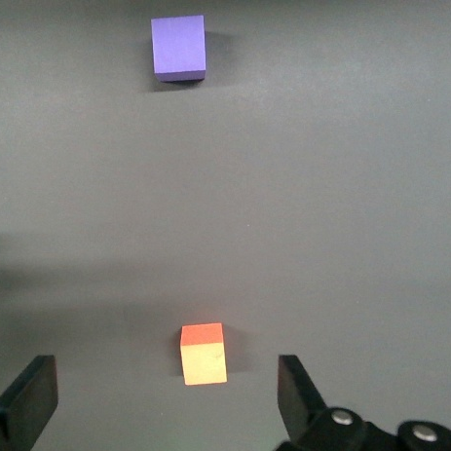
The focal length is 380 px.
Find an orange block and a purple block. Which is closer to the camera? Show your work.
Orange block: pixel (203, 350), depth ≈ 52.2 cm
Purple block: pixel (178, 44), depth ≈ 43.8 cm
Depths: 43.8 < 52.2
Closer: purple block
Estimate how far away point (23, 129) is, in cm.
52.1
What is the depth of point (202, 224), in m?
0.541
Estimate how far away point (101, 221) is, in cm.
54.6
